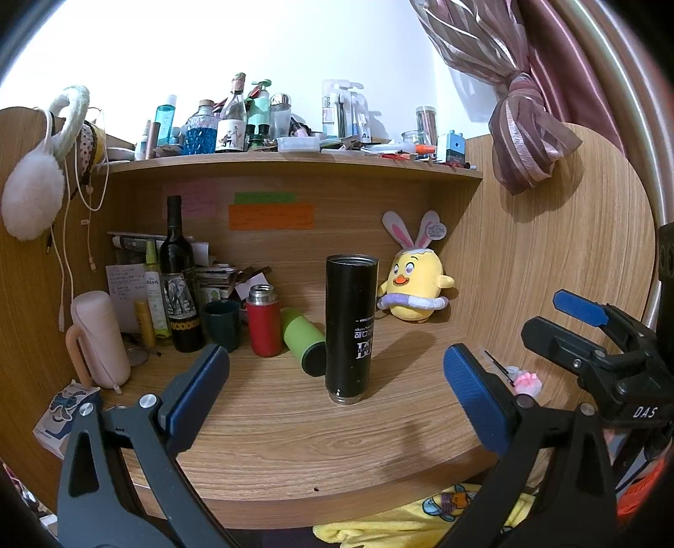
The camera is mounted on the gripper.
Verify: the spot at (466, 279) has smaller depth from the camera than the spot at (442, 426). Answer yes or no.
No
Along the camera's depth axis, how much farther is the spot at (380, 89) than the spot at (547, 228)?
26.8 cm
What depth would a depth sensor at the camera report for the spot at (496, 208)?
43.6 cm
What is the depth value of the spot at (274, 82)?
52.0 cm
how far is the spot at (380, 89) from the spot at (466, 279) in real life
56.2 cm
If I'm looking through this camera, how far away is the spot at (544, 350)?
10.0 cm
